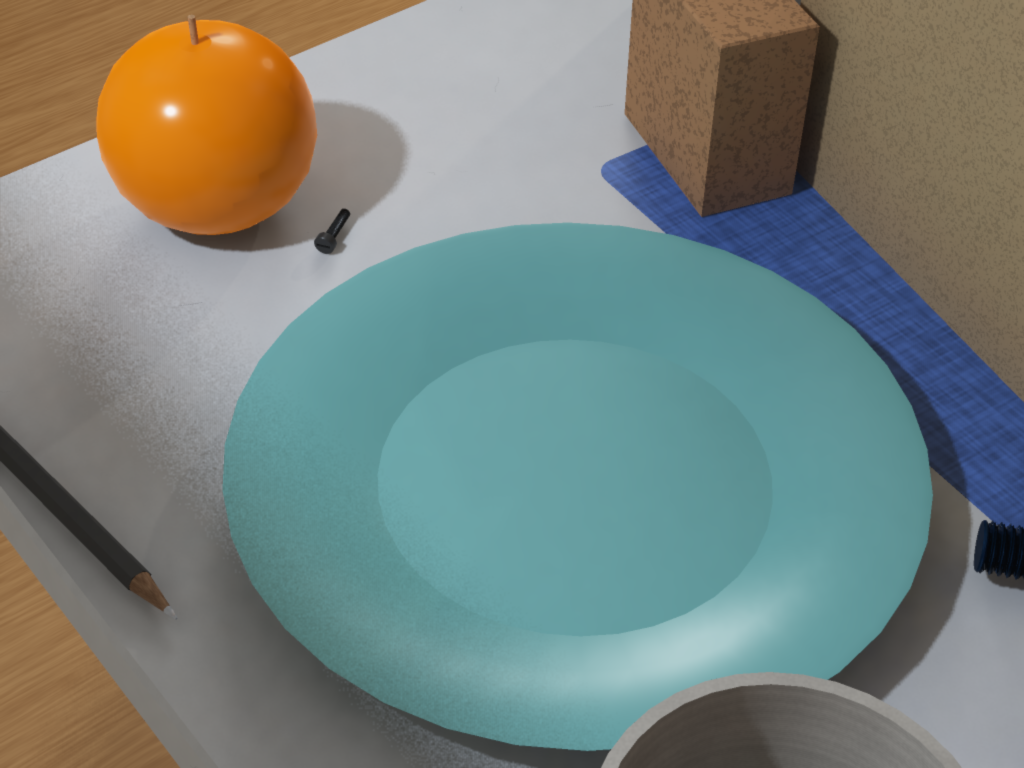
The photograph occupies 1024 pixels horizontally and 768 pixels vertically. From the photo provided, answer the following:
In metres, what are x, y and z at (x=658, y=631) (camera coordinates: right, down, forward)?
(0.041, 0.070, 0.461)

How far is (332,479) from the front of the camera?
0.494 meters

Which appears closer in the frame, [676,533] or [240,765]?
[240,765]

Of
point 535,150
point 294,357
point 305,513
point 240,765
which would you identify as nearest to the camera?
point 240,765

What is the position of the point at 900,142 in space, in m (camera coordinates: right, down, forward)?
(0.131, -0.081, 0.551)

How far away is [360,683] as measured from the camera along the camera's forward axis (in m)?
0.433

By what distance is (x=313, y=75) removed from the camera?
2.165 ft

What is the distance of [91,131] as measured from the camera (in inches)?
66.53

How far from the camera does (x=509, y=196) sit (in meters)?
0.606

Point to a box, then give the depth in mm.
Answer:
[722,94], 561 mm

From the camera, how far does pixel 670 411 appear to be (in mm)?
523

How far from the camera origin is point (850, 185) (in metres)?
0.588

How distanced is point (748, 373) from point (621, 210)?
0.328 ft

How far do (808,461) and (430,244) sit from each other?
5.90 inches

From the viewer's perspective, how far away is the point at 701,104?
572mm

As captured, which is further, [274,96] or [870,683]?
[274,96]

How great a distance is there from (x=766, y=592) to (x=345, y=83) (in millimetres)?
296

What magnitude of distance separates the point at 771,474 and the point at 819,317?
0.206 ft
